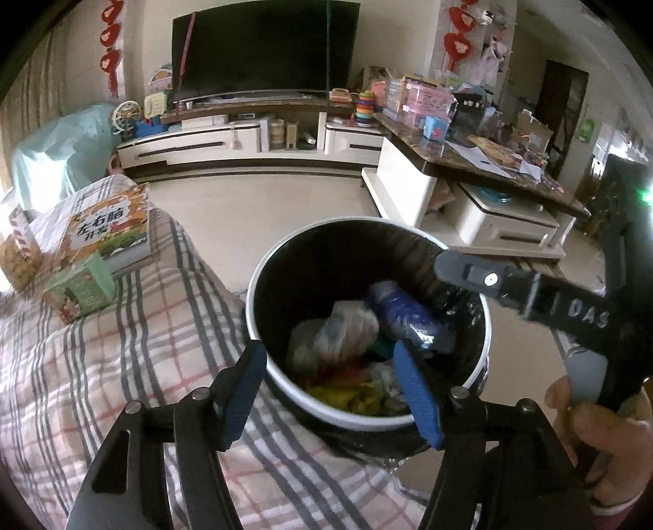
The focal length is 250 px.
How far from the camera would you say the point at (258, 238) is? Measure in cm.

About 106.0 centimetres.

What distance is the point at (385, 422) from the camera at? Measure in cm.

Close to 13.0 centimetres.

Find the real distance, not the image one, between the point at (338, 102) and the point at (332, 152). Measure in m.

The distance is about 0.332 metres.

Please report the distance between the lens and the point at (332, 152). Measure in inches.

Maybe 56.0 inches.

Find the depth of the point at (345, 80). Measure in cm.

The camera is 119.4 centimetres from the point at (345, 80).

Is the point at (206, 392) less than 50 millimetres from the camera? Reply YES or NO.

NO

